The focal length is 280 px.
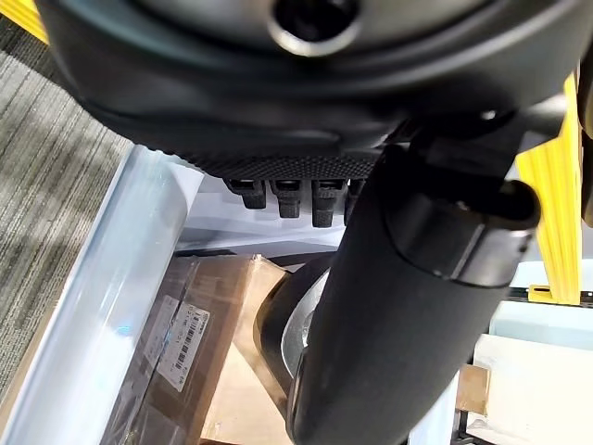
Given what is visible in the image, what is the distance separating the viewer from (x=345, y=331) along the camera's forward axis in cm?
8.0

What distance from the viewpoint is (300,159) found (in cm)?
8.7

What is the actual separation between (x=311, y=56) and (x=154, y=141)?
0.04m

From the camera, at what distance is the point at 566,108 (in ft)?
0.16

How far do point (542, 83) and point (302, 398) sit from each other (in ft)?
0.34

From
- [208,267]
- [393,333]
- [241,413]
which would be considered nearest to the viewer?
[393,333]

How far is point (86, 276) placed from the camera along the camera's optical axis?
0.14 metres

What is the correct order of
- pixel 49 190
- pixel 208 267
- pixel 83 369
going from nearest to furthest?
1. pixel 83 369
2. pixel 208 267
3. pixel 49 190

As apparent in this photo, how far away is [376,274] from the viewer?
6.9cm

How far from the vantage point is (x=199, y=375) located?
238 millimetres

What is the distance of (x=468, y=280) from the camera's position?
0.198 ft

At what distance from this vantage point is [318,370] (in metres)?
0.09

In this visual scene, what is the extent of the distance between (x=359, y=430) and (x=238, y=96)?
100mm

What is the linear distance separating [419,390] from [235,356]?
188 mm

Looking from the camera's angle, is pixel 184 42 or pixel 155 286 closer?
pixel 184 42

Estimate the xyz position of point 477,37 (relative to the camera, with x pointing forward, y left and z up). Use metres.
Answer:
(0.041, -0.024, 0.028)

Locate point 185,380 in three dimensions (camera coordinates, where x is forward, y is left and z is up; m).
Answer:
(0.245, 0.108, -0.127)

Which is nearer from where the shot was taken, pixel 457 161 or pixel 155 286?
pixel 457 161

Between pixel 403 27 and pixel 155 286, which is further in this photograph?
pixel 155 286

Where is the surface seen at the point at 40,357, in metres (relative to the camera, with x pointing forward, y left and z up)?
(0.125, 0.121, -0.056)

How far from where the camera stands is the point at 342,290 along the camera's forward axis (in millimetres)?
79

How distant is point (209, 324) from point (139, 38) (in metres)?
0.25

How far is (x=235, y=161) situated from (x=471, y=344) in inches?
3.37
